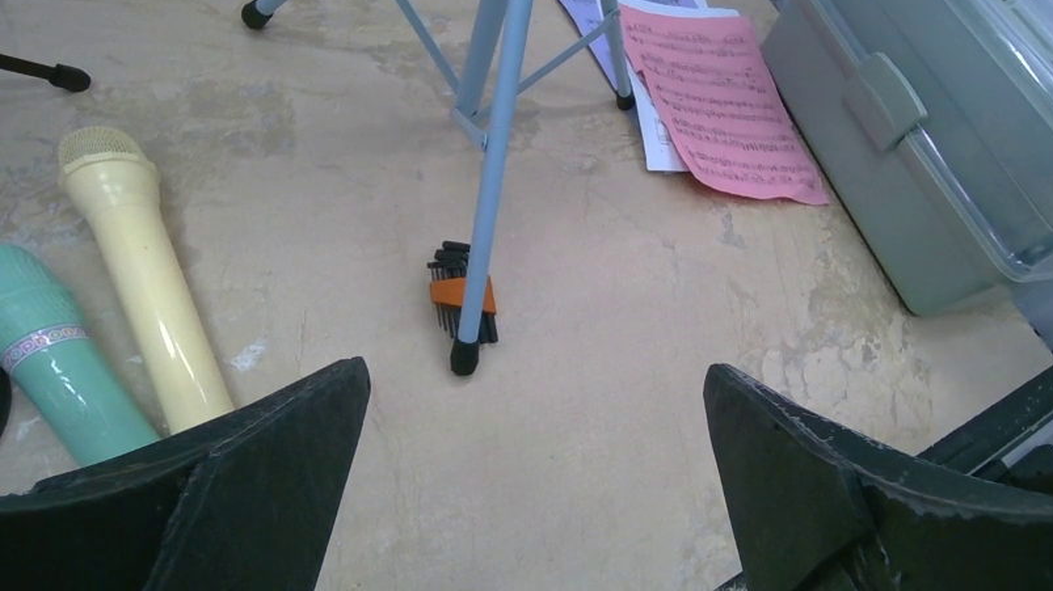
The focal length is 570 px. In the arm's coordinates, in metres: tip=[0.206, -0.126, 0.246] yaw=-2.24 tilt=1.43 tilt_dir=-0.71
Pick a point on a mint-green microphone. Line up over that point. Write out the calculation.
Mint-green microphone: pixel (55, 367)
Going straight down, the gripper lands at: (422, 529)
Error right in the image ≈ -0.197 m
Error up in the image ≈ 0.056 m
Image right, in the arm's axes = (cos(yaw), sin(yaw)) = (cos(-2.24), sin(-2.24)) = (-0.620, -0.784)
Image up, in the arm's axes = (-sin(yaw), cos(yaw)) = (0.784, -0.620)
Move = error right × image right + error up × image up = -0.197 × (-0.620, -0.784) + 0.056 × (0.784, -0.620) = (0.166, 0.120) m
Goal = tip + move = (0.206, -0.126) + (0.166, 0.120) = (0.372, -0.006) m
Length of the move = √(0.166² + 0.120²) = 0.205 m
Lined up to begin with (within 0.02 m)? 0.205 ≥ 0.02, so no
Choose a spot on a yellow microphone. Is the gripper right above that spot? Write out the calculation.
Yellow microphone: pixel (109, 177)
Going straight down, the gripper lands at: (422, 529)
Error right in the image ≈ -0.216 m
Error up in the image ≈ 0.172 m
Image right, in the arm's axes = (cos(yaw), sin(yaw)) = (cos(-2.24), sin(-2.24)) = (-0.620, -0.784)
Image up, in the arm's axes = (-sin(yaw), cos(yaw)) = (0.784, -0.620)
Move = error right × image right + error up × image up = -0.216 × (-0.620, -0.784) + 0.172 × (0.784, -0.620) = (0.269, 0.063) m
Goal = tip + move = (0.206, -0.126) + (0.269, 0.063) = (0.475, -0.063) m
Length of the move = √(0.269² + 0.063²) = 0.276 m
Lined up (within 0.02 m)? 0.276 ≥ 0.02, so no
